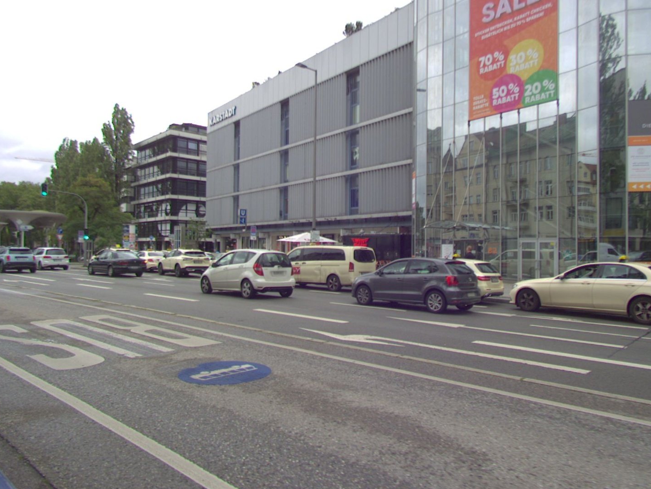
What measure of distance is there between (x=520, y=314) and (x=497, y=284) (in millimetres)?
2115

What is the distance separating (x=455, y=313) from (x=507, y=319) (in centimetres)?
134

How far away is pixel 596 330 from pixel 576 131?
44.6ft

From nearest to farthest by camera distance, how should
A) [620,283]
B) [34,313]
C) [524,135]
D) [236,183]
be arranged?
[34,313], [620,283], [524,135], [236,183]

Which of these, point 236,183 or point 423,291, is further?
point 236,183

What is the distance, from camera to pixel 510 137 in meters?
24.5

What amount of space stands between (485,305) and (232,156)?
52.5 m

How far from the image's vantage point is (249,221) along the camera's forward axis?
55385 mm

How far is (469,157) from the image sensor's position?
24635mm

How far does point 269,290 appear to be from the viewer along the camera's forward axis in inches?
541

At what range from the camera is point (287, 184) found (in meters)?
48.6

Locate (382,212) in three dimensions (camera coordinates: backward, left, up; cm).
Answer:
(-3741, -479, 255)

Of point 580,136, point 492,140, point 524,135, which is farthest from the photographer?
point 492,140

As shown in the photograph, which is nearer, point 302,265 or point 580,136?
point 302,265

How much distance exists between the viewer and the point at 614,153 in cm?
1954

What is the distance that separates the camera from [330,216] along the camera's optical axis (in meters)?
43.0

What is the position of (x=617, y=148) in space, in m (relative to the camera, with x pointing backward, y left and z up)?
(-18.85, -12.38, 3.95)

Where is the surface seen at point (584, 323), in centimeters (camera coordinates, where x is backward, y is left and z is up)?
(-1091, -631, -186)

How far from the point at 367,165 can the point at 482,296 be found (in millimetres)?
29211

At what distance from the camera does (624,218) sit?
18.7 metres

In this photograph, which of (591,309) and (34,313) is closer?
(34,313)

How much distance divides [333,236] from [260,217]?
1170cm

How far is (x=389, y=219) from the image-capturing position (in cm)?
3792
